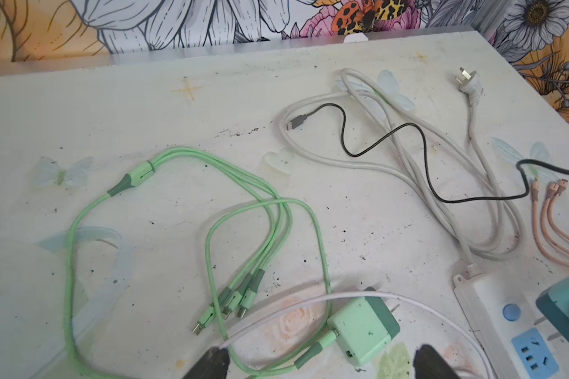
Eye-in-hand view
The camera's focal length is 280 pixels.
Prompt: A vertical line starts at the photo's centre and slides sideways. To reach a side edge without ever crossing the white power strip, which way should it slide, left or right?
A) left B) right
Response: A

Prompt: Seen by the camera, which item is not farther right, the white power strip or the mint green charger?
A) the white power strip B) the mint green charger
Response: B

